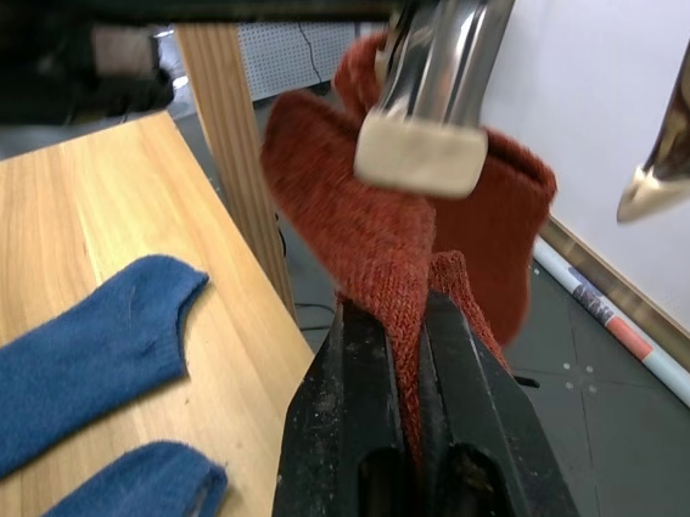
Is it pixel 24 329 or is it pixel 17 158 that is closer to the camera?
pixel 24 329

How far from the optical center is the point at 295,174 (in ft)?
0.305

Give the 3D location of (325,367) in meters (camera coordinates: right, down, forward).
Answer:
(-0.003, 0.015, 0.067)

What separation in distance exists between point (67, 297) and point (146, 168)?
15.1 centimetres

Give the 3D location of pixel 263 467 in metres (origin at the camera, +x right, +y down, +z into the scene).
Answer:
(-0.041, 0.105, 0.237)

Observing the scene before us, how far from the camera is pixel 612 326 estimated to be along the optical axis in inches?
38.57

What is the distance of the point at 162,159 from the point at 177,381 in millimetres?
243

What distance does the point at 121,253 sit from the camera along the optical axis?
0.351 m

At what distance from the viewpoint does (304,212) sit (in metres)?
0.089

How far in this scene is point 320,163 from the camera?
9.0 centimetres

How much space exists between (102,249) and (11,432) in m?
0.145

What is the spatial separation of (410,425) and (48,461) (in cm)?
25.7

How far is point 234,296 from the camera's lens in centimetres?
31.4

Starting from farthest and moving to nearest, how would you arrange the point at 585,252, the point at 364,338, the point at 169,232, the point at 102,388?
the point at 585,252, the point at 169,232, the point at 102,388, the point at 364,338

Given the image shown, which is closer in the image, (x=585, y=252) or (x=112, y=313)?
(x=112, y=313)

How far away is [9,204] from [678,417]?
108.6 centimetres

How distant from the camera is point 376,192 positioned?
83mm

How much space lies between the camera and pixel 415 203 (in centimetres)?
8.4

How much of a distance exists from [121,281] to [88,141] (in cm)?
23.7

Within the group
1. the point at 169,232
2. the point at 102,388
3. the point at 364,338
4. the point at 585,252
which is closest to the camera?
the point at 364,338

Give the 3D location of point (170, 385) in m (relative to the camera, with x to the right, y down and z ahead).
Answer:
(-0.098, 0.072, 0.269)

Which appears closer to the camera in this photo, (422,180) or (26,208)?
(422,180)

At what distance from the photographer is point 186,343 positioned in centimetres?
28.9
